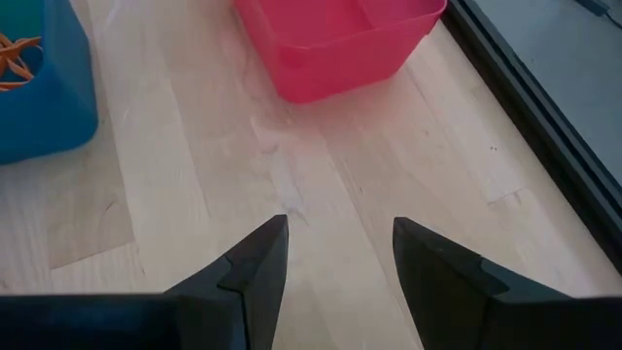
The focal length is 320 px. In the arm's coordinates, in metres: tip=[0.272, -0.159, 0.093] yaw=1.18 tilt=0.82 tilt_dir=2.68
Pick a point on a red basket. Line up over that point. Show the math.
Red basket: at (335, 44)
Spot straight below the gripper: (316, 275)
Gap right in the image ≈ 0.006 m
Gap up in the image ≈ 0.126 m
Image right, in the arm's axes = (cos(yaw), sin(yaw)) = (cos(1.18), sin(1.18)) = (0.381, 0.925)
Image up, in the arm's axes = (-sin(yaw), cos(yaw)) = (-0.925, 0.381)
Move = gap right · image right + gap up · image up = 0.006 · (0.381, 0.925) + 0.126 · (-0.925, 0.381) = (-0.114, 0.054) m
Goal = tip + move = (0.272, -0.159) + (-0.114, 0.054) = (0.158, -0.105) m
Distance to move = √((-0.114)² + 0.054²) = 0.126 m
Already lined up (within 0.02 m)? 0.126 ≥ 0.02, so no
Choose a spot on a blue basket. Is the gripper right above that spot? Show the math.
Blue basket: at (49, 110)
Spot straight below the gripper: (316, 275)
Gap right in the image ≈ -0.156 m
Gap up in the image ≈ 0.079 m
Image right, in the arm's axes = (cos(yaw), sin(yaw)) = (cos(1.18), sin(1.18)) = (0.381, 0.925)
Image up, in the arm's axes = (-sin(yaw), cos(yaw)) = (-0.925, 0.381)
Move = gap right · image right + gap up · image up = -0.156 · (0.381, 0.925) + 0.079 · (-0.925, 0.381) = (-0.133, -0.114) m
Goal = tip + move = (0.272, -0.159) + (-0.133, -0.114) = (0.139, -0.273) m
Distance to move = √((-0.133)² + (-0.114)²) = 0.175 m
Lined up (within 0.02 m)? 0.175 ≥ 0.02, so no
